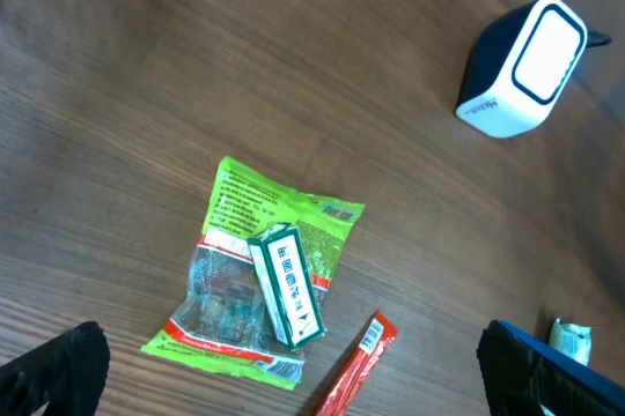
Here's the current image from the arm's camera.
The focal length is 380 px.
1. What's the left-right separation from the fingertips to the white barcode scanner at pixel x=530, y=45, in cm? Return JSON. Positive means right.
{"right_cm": 23.5}
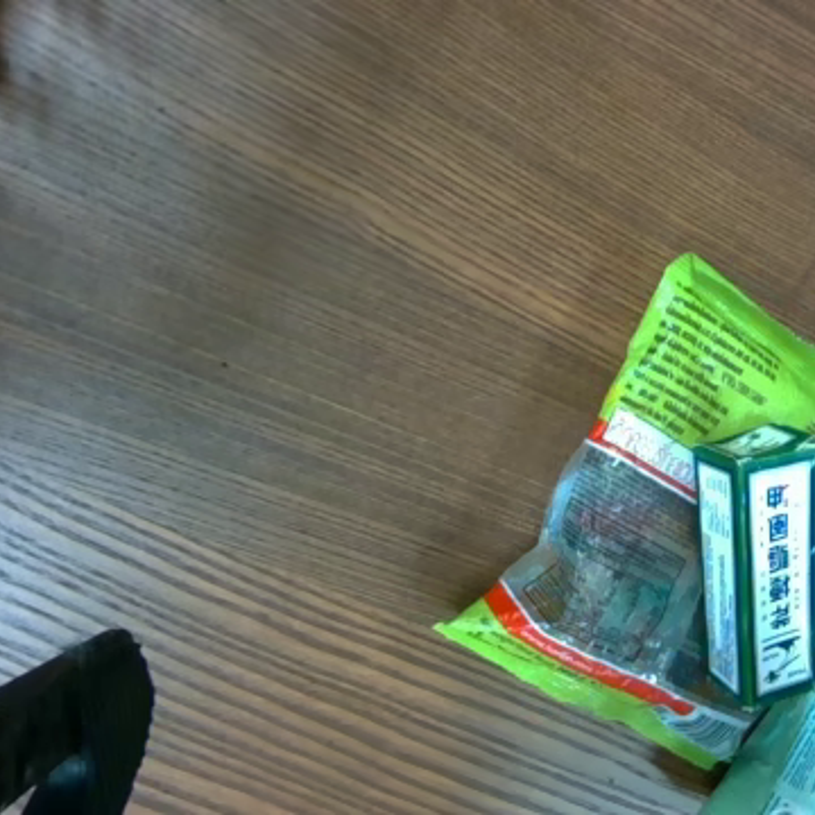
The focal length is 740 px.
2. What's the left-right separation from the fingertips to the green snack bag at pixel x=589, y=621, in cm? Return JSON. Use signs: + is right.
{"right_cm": 2.5}
